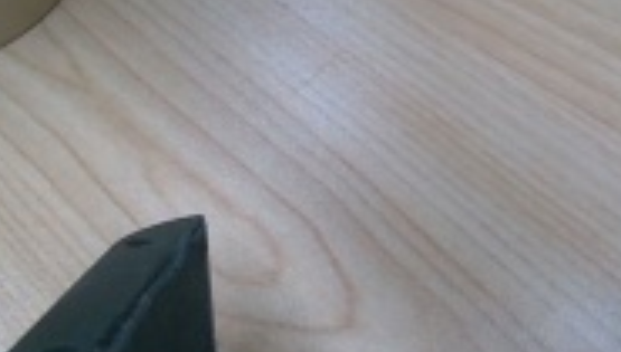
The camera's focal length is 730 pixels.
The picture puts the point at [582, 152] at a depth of 4.7 in.
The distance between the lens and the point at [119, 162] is 5.0 in.
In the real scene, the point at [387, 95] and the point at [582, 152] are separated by 1.4 in, point to point.
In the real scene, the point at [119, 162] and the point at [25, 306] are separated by 1.1 in, point to point.
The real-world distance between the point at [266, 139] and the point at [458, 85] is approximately 1.4 in.
